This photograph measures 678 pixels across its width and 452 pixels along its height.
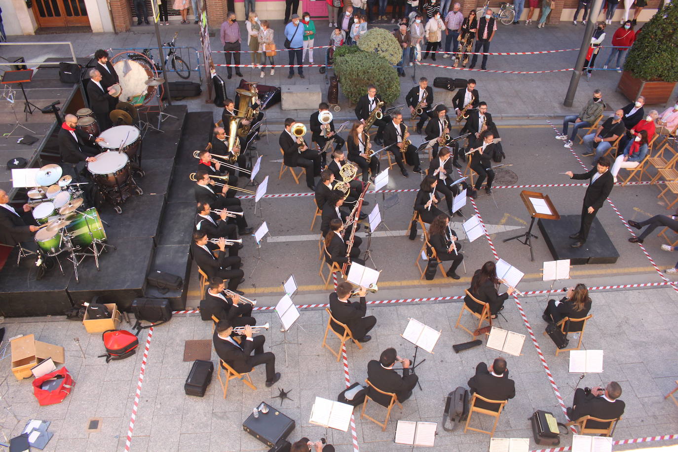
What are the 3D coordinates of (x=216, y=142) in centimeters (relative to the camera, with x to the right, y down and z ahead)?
(-251, -171, 1100)

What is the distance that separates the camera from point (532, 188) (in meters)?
12.3

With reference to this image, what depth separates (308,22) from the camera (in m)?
15.5

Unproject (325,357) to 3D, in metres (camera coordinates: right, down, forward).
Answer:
(-0.21, 2.10, 8.60)

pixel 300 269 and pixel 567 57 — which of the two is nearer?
pixel 300 269

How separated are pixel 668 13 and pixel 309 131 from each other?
9.58 m

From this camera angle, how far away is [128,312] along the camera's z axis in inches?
361

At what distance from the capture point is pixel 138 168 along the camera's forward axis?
11.1 m

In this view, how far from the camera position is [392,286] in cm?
989

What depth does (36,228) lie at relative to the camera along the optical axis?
8.65m

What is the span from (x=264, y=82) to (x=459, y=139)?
6.39m

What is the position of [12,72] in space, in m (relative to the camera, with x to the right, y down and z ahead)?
(-7.05, -3.30, 11.56)

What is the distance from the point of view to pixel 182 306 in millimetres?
9250

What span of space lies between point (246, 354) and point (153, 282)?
8.53 feet

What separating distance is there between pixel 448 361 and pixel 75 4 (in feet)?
55.2

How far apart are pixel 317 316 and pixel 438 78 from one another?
8.54 meters

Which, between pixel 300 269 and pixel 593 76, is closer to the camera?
pixel 300 269

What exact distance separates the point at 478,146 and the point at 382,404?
6364mm

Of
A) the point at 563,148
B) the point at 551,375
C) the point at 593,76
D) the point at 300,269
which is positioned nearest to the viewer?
the point at 551,375

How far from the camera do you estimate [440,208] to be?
1164 centimetres

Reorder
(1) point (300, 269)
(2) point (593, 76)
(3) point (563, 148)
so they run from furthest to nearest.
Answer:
(2) point (593, 76) → (3) point (563, 148) → (1) point (300, 269)

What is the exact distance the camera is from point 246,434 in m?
7.55
